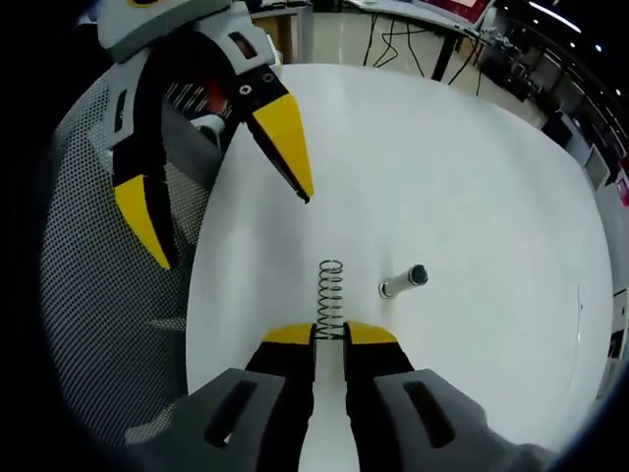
Q: Looking at this photo, is the spring @ x=330, y=298 or the surface at x=476, y=220 farther from where the picture was taken?
A: surface at x=476, y=220
Q: Looking at this photo, is the surface at x=479, y=117 or the surface at x=443, y=272 farther from where the picture was taken?
A: surface at x=479, y=117
Q: Looking at this photo, is the surface at x=271, y=242 or the surface at x=298, y=70 farther from where the picture was taken?
A: surface at x=298, y=70
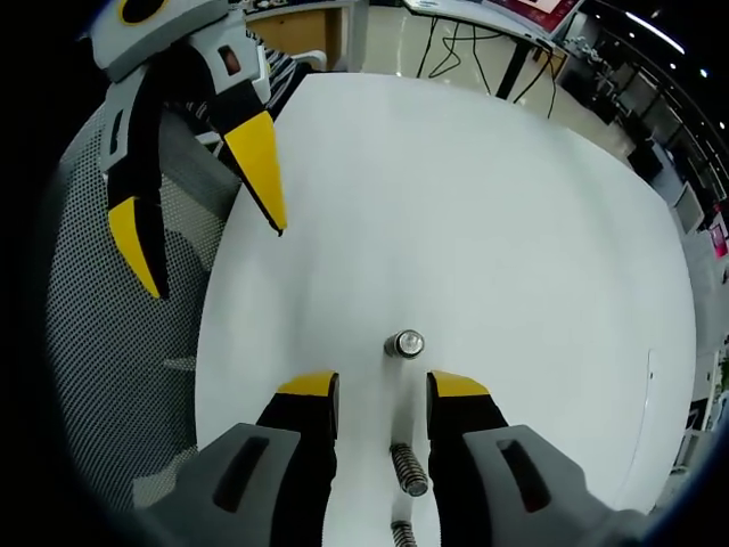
Q: Looking at this photo, is the surface at x=353, y=360 or the surface at x=227, y=254 farther from where the picture was taken?
A: surface at x=227, y=254
Q: Looking at this photo, is the surface at x=541, y=295 or the surface at x=353, y=141 farther from where the picture was taken?
A: surface at x=353, y=141
Q: Looking at this photo, is the surface at x=390, y=321 or the surface at x=572, y=195 farther from where the picture was taken?
A: surface at x=572, y=195
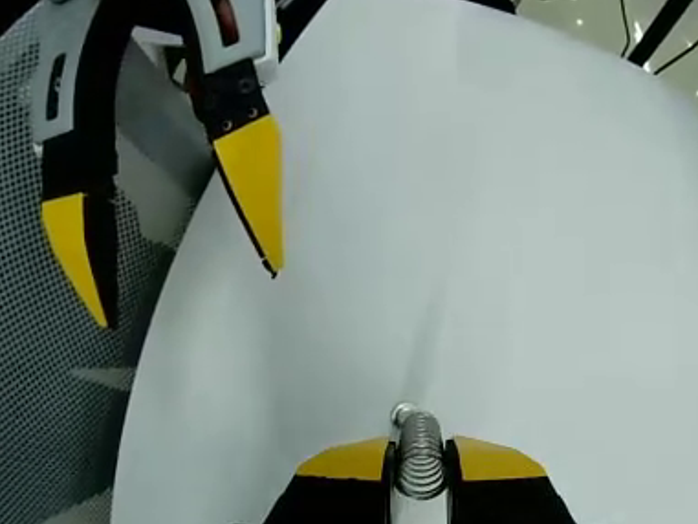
Q: Looking at this photo, is the spring @ x=420, y=446 or the surface at x=99, y=469 farther from where the picture was taken?
A: surface at x=99, y=469
Q: Looking at this photo, is the surface at x=396, y=37 or the surface at x=156, y=466 farther from where the picture was taken?
A: surface at x=396, y=37
Q: Looking at this photo, is the surface at x=596, y=231 or the surface at x=349, y=396 farther from where the picture was taken?
A: surface at x=596, y=231
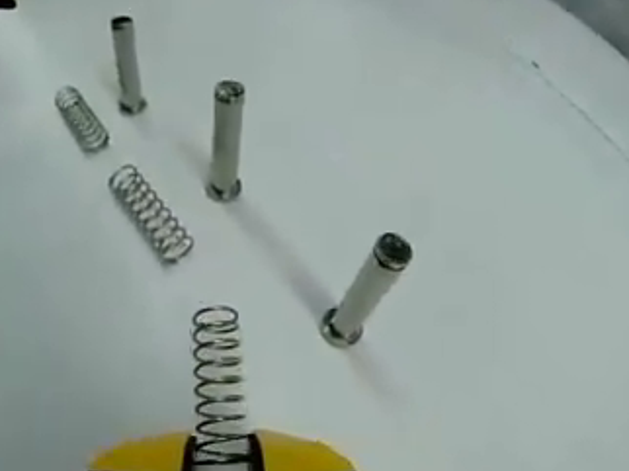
Q: Looking at this photo, is the surface at x=319, y=456 or the surface at x=331, y=98 farther from where the picture was taken?
A: surface at x=331, y=98
Q: Looking at this photo, is the surface at x=114, y=214 or the surface at x=545, y=102 farther from where the picture was taken?
A: surface at x=545, y=102
